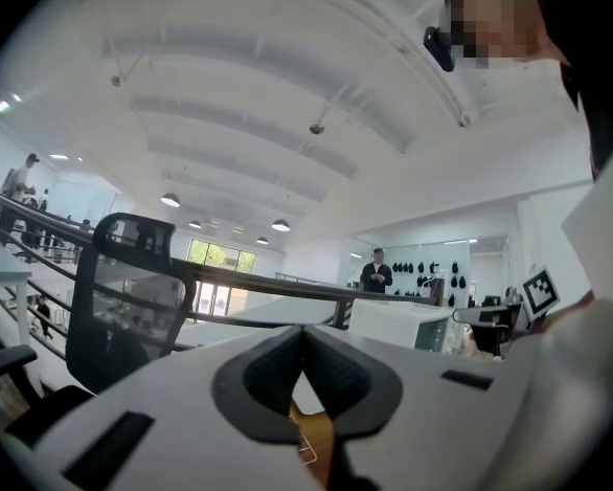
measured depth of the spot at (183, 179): 161 in
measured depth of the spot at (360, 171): 141 in
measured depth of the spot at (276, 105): 87 in
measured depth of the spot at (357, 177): 143 in
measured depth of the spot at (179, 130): 101 in
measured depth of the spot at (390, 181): 105 in
